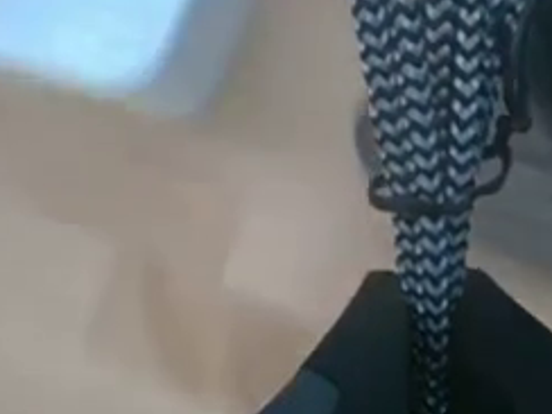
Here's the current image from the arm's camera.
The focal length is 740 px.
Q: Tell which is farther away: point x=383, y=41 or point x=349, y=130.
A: point x=349, y=130
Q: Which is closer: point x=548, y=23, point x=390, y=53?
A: point x=390, y=53
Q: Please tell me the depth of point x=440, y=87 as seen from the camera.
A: around 8.3 cm
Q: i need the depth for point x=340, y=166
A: around 32.4 cm
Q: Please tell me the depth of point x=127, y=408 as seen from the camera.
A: around 32.2 cm
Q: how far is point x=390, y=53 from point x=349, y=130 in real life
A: around 24.4 cm
